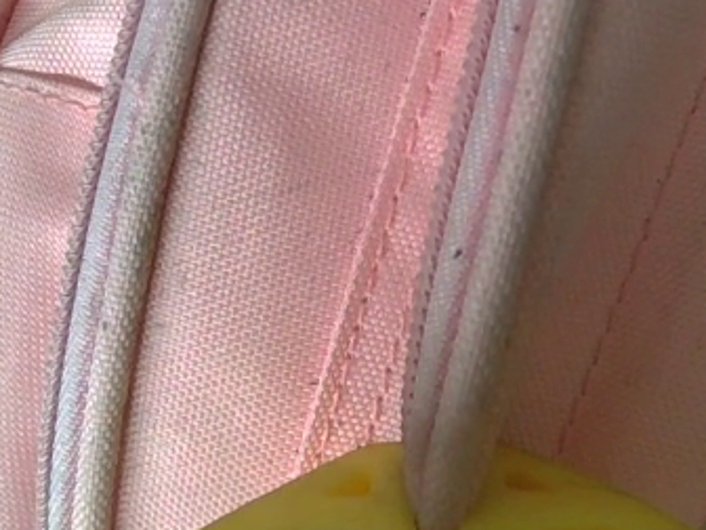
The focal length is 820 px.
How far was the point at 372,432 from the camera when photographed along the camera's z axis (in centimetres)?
9.6

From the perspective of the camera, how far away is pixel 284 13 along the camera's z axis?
93 mm

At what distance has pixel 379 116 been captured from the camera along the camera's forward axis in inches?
3.67

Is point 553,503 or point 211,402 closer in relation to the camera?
point 553,503

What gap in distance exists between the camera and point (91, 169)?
0.100 meters

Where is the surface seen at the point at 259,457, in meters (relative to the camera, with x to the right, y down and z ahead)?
(-0.011, 0.023, 0.102)

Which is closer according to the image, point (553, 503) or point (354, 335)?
point (553, 503)

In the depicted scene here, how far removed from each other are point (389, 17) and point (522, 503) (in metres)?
0.053

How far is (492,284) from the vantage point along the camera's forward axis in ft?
0.242

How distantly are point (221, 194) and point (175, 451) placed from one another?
3.2cm

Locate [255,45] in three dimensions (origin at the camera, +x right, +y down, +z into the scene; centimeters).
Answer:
(-1.1, -2.5, 9.4)

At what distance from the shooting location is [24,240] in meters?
0.120

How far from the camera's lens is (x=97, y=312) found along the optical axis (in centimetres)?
10.2

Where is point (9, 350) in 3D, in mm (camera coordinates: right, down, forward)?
(-49, 12, 122)

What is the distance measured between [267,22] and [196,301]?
3.4 centimetres

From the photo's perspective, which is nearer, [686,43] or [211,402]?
[686,43]

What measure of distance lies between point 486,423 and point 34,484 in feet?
0.245

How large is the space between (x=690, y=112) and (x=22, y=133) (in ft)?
0.299

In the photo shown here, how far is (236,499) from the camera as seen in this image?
0.105 m

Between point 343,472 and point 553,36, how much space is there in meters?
0.047

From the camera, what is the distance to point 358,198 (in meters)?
0.096
